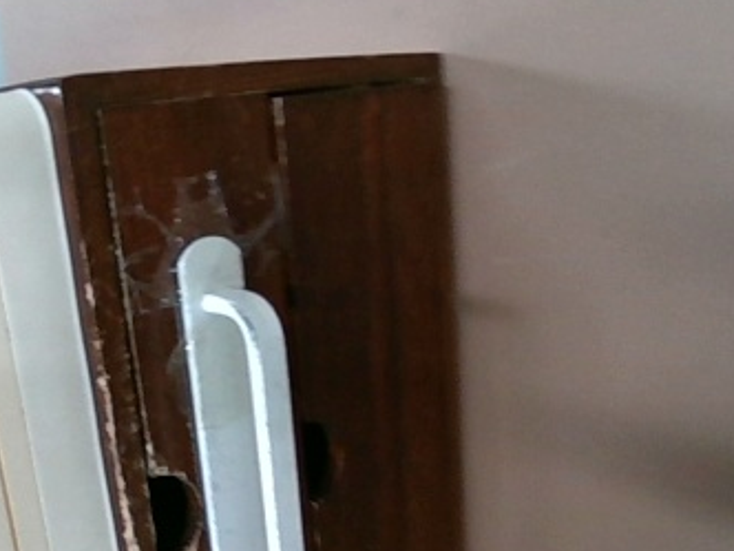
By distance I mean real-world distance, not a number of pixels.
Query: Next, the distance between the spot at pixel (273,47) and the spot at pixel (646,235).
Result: About 243 mm
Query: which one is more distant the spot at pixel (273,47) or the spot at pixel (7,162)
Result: The spot at pixel (273,47)
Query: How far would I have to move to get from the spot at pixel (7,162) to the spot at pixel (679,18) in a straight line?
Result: About 259 mm
